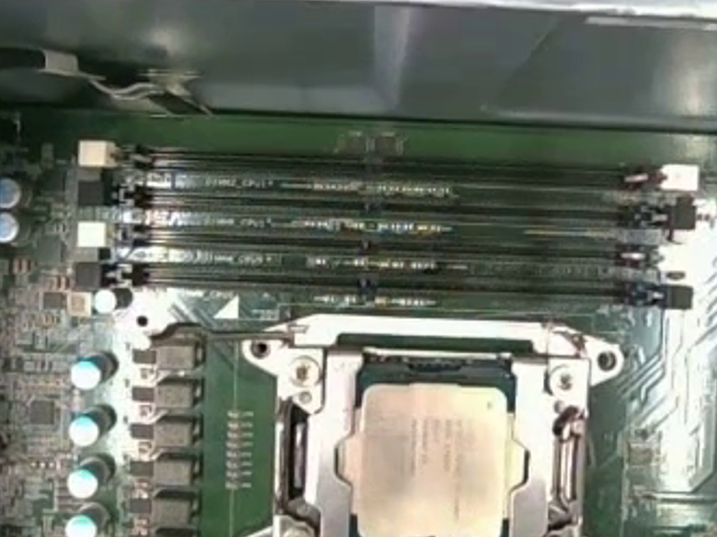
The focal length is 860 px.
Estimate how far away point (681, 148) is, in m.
0.23
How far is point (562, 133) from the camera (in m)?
0.23
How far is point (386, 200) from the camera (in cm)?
23.1
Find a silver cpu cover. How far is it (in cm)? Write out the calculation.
Pixel: (423, 425)
Edge pixels: (276, 452), (583, 463)
Apparent size = sqrt((583 - 276)^2 + (463 - 452)^2) = 307 px
Physical size ≈ 8.2 cm
Distance from the camera = focal length * physical size / apparent size = 860 * 8.2 / 307 = 23.0 cm
